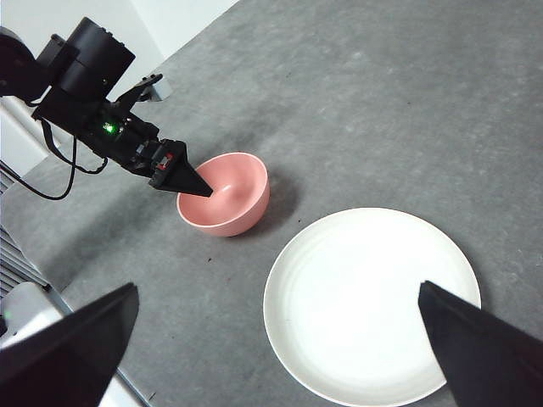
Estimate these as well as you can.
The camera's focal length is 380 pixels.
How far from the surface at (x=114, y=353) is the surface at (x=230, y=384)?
approx. 30.3 cm
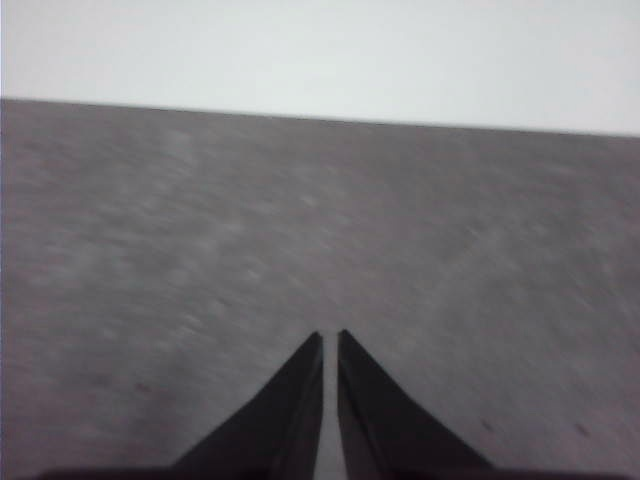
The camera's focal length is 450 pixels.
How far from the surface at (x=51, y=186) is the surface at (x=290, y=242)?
approx. 30.7 cm
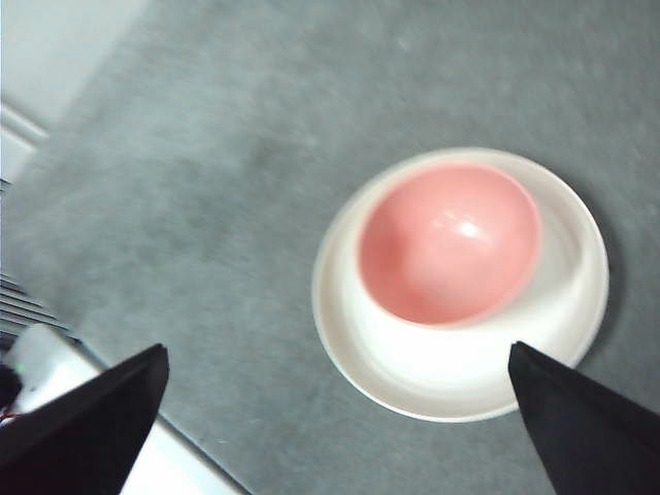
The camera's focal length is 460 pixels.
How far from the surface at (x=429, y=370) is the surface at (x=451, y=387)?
approx. 1.9 cm
